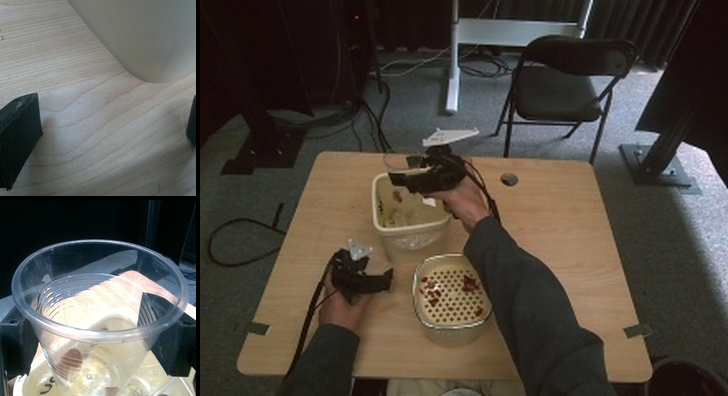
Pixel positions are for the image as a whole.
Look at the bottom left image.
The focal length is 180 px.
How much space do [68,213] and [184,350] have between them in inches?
45.59

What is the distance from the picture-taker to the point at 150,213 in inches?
47.62

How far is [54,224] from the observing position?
1.071 meters

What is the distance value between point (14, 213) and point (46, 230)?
0.211m

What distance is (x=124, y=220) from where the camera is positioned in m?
1.320

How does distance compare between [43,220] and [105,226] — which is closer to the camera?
[43,220]

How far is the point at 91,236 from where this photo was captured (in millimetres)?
1255

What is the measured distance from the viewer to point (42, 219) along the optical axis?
1017 mm

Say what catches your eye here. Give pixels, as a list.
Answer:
- tub (35,384)
- clear plastic cup (96,301)

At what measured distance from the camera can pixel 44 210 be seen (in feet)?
3.263

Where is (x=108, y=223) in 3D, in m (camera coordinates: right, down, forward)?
(0.074, -0.527, 1.270)

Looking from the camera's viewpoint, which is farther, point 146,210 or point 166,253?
point 166,253

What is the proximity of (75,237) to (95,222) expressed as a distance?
0.166m

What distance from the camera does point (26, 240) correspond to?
103.2cm

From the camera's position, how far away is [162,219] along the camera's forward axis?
49.85 inches

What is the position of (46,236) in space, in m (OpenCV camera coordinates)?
(-0.322, -0.389, 1.084)

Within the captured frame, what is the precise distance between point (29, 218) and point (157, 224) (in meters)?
0.870

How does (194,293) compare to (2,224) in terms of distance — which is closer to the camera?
(2,224)
